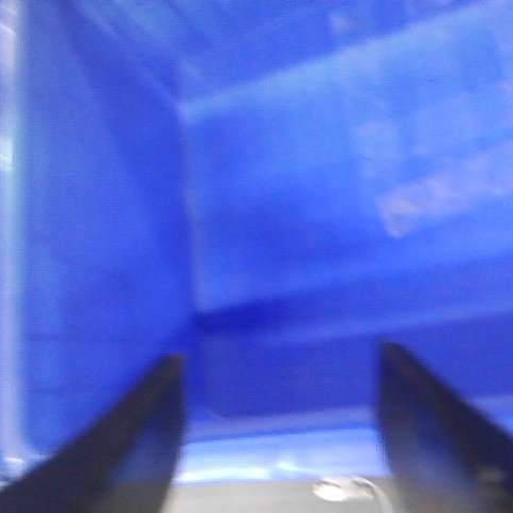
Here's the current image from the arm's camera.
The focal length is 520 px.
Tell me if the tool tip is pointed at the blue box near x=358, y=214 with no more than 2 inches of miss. no
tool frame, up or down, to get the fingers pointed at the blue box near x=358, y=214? down
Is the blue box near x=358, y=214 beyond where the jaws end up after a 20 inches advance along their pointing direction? no
